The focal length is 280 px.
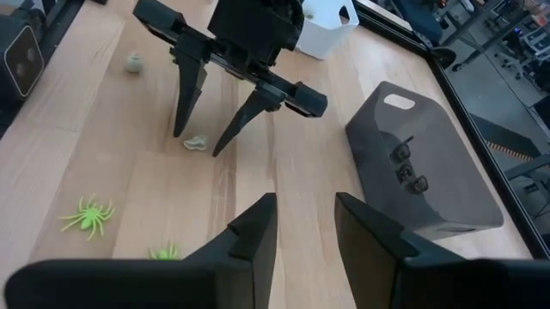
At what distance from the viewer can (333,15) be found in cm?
50.9

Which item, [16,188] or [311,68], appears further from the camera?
[311,68]

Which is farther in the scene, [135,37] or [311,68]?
[311,68]

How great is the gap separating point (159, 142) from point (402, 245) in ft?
0.816

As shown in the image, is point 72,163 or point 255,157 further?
point 255,157

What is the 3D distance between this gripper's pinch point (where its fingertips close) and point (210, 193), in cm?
17.3

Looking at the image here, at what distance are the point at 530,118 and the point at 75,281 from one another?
4950mm

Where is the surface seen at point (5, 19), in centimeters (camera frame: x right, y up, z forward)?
(-19.8, 9.9, 20.2)

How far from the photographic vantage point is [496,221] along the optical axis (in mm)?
328

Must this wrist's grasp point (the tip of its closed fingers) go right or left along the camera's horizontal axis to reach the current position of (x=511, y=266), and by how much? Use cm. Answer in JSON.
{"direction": "right", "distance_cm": 2.0}

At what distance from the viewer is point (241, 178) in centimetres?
28.9

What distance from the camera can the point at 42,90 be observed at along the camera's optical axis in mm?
240

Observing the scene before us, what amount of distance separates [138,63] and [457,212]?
1.411 ft

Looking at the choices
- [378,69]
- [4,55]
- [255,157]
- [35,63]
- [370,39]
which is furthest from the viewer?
[370,39]

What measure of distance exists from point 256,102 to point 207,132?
7.5 centimetres

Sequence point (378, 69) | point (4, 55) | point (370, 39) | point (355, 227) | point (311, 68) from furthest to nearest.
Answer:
point (370, 39), point (378, 69), point (311, 68), point (4, 55), point (355, 227)

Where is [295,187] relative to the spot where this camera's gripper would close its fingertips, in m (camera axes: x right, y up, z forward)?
(0.008, -0.018, 0.207)

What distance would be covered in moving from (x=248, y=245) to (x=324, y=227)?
9.99 inches

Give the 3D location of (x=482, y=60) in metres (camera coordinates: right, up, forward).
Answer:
(2.965, 1.376, 4.031)

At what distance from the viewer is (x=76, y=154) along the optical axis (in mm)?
226

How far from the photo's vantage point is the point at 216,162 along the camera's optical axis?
285mm

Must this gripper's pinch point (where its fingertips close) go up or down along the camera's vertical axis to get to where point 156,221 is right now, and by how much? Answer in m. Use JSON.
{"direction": "down", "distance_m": 0.036}

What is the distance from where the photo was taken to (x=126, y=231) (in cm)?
21.5

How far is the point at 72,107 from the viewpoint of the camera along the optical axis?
245 millimetres

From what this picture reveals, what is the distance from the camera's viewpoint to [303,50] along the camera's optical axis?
1.533 feet

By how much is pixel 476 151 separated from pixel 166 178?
0.630 m

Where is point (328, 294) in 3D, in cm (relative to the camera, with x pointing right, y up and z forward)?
(4.8, -13.4, 26.6)
